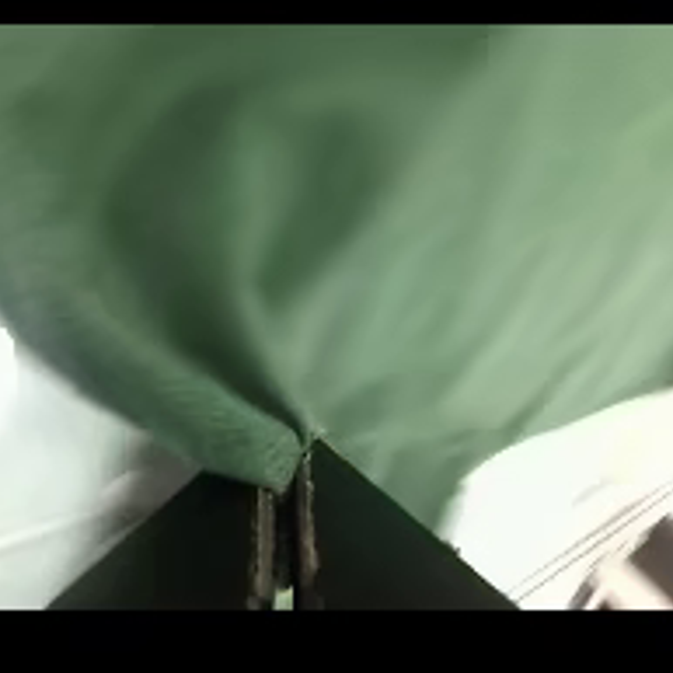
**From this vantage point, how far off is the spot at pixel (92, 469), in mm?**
206 mm

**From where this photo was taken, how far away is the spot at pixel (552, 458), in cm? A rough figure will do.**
45 cm

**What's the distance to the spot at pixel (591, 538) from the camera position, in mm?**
594 mm

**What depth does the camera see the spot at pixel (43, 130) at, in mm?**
152 mm

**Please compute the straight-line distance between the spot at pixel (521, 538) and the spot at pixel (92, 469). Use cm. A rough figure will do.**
33 cm

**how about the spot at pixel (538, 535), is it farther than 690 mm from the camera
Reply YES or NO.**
NO

